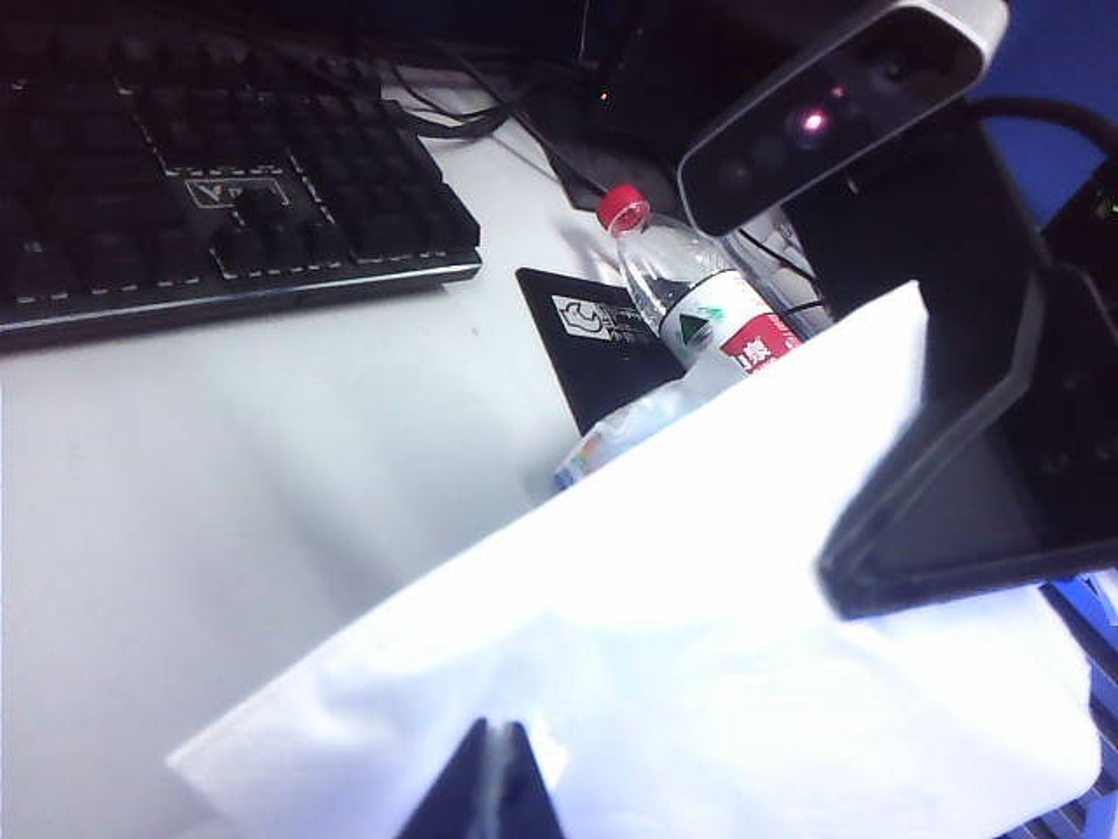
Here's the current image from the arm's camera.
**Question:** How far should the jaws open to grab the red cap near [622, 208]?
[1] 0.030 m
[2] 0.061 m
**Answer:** [1]

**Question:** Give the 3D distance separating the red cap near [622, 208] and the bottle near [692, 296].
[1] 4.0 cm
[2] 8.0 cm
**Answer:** [2]

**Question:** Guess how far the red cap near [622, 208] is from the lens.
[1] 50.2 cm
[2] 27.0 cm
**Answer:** [1]

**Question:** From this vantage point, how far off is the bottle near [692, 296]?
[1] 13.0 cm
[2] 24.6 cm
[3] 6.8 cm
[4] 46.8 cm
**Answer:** [4]

